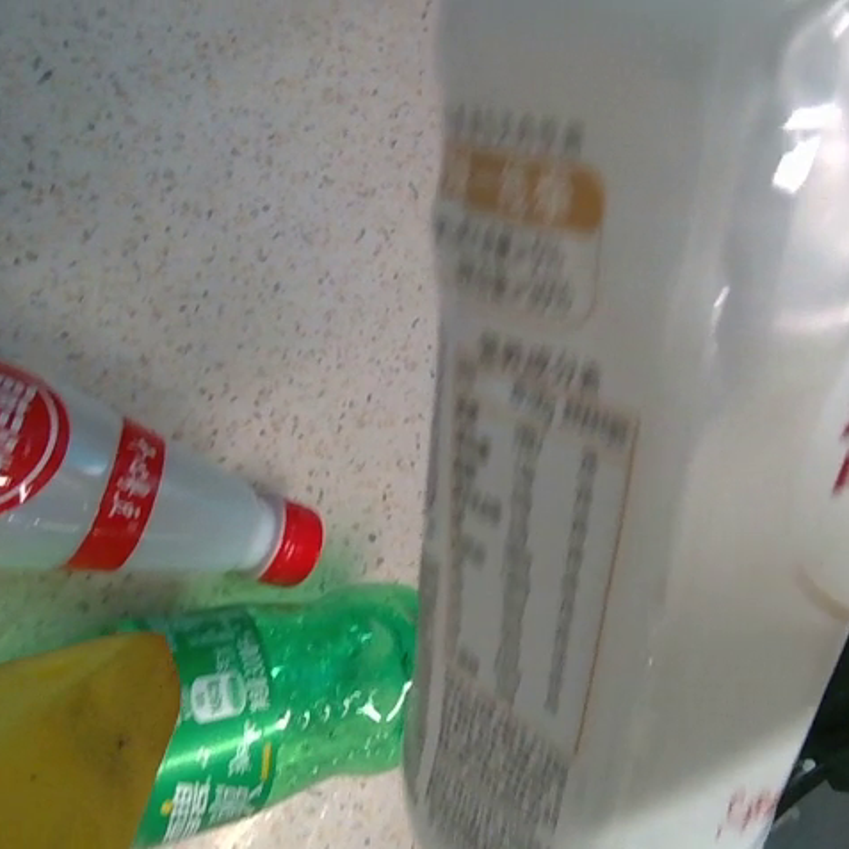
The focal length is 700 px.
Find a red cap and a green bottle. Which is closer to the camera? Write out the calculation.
Red cap: at (303, 533), depth ≈ 23.8 cm
Green bottle: at (296, 689), depth ≈ 19.7 cm
Depths: 19.7 < 23.8
Answer: green bottle
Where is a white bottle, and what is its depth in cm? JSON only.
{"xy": [50, 479], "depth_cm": 17.3}
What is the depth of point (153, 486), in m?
0.196
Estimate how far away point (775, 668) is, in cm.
6.6
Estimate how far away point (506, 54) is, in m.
0.061
